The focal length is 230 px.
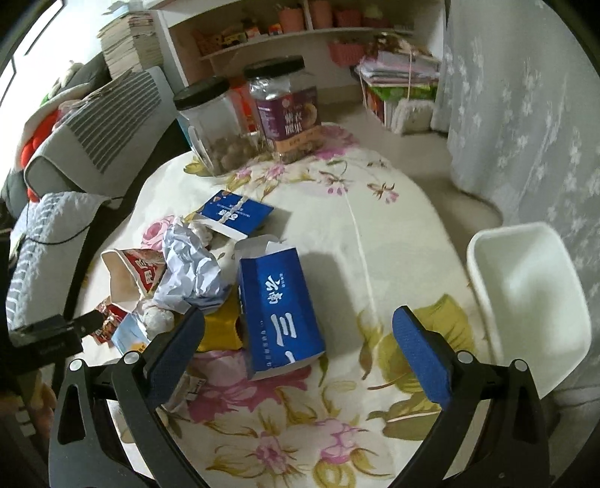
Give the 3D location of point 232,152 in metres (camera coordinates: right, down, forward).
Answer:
(-0.117, -0.160, 0.365)

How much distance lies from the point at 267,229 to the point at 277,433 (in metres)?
0.225

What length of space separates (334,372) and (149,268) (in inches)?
8.64

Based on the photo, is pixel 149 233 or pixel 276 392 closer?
pixel 276 392

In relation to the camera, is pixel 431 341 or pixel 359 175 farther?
pixel 359 175

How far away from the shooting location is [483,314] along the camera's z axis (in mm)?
174

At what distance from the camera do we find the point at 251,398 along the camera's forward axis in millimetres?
172

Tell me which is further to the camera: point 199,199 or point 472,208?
point 472,208

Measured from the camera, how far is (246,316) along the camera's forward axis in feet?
0.597

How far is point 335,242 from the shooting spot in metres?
0.255

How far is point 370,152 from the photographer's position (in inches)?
13.96

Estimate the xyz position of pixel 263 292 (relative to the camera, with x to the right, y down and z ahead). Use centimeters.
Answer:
(-3.2, 4.1, 19.3)

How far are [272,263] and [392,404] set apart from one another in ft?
0.551

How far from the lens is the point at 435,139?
755mm

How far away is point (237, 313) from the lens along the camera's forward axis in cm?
21.6

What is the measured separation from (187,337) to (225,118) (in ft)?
1.045

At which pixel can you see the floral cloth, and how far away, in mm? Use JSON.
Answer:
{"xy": [375, 239], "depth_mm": 248}

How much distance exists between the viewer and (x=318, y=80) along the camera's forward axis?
3.163ft
